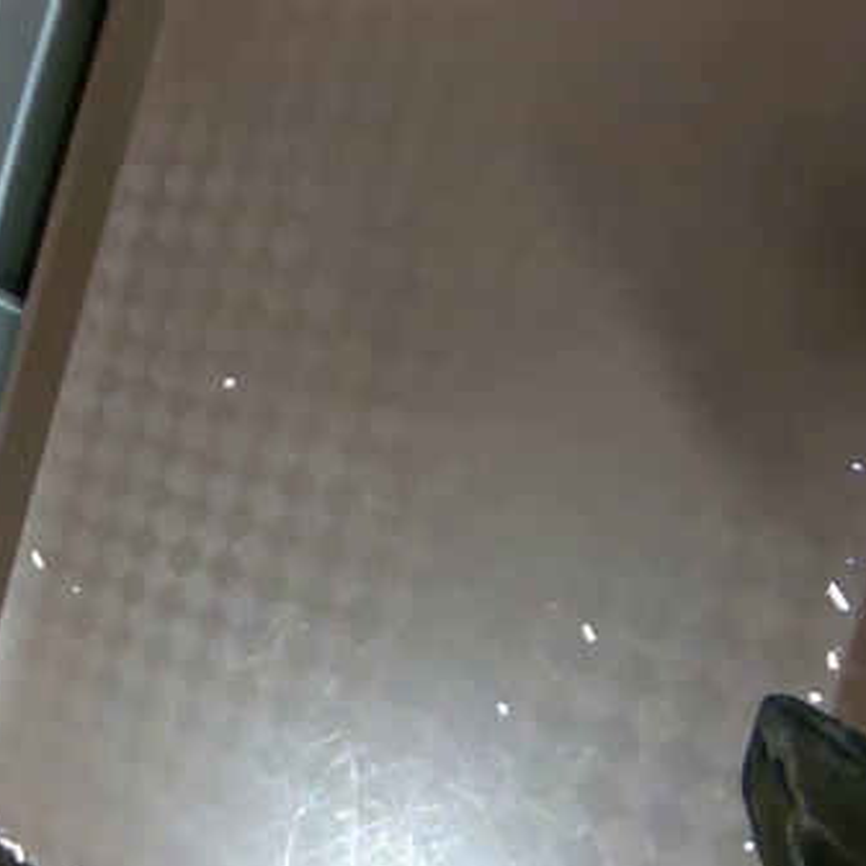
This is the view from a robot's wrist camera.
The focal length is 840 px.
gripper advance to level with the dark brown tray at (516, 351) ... 0.171 m
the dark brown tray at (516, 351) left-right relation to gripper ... right
